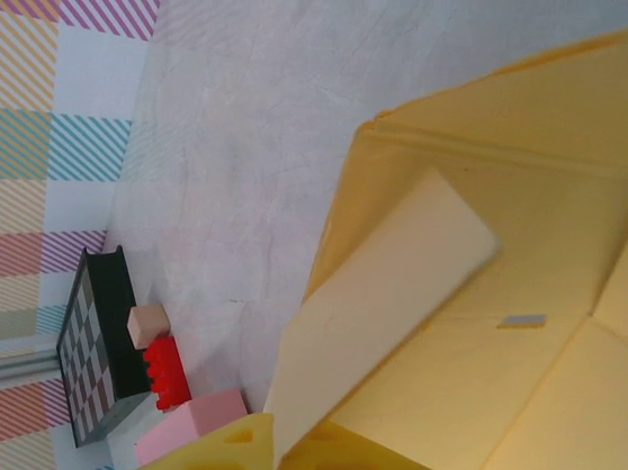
If the camera turned away from the beige cube @ 149,323 by mistake, from which edge of the view would the beige cube @ 149,323 leave, right or left?
A: left B: right
A
With sorted(objs, key=lambda o: o.x), would the pink box @ 199,416 appear after or before a detection at the image's centre column?
A: after B: before
B
